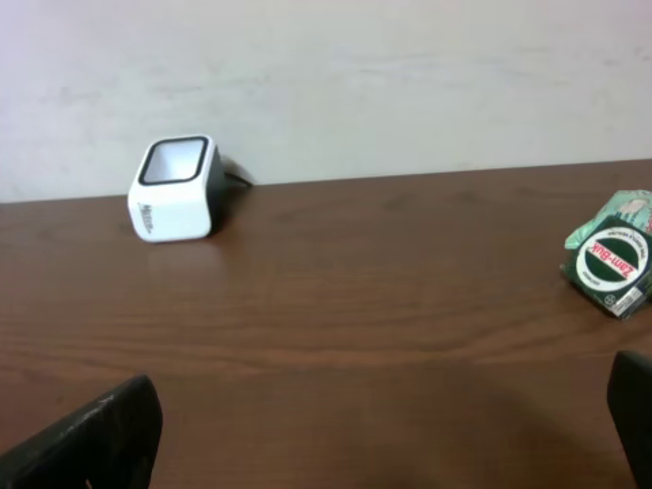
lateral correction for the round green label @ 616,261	right by 7.4in
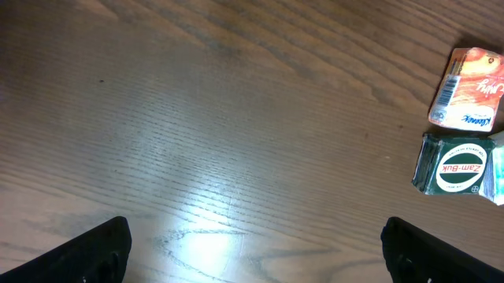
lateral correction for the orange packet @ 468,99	right by 8.0in
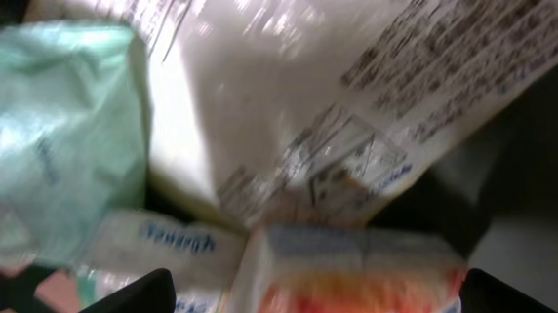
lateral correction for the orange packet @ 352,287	right by 0.4in
